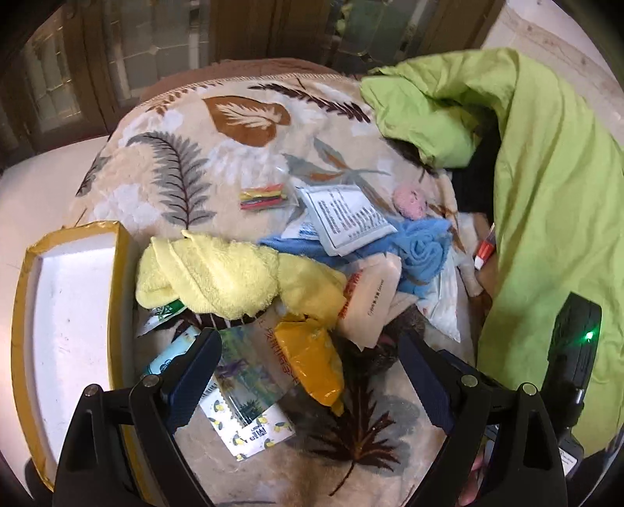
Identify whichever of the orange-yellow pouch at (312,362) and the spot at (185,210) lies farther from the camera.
The spot at (185,210)
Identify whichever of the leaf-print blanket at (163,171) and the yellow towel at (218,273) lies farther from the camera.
The leaf-print blanket
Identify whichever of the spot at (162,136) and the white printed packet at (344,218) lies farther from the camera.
The spot at (162,136)
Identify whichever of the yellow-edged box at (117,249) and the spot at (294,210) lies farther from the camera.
The spot at (294,210)
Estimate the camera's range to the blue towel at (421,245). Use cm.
Around 18.0cm
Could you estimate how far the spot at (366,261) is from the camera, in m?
Around 0.196m
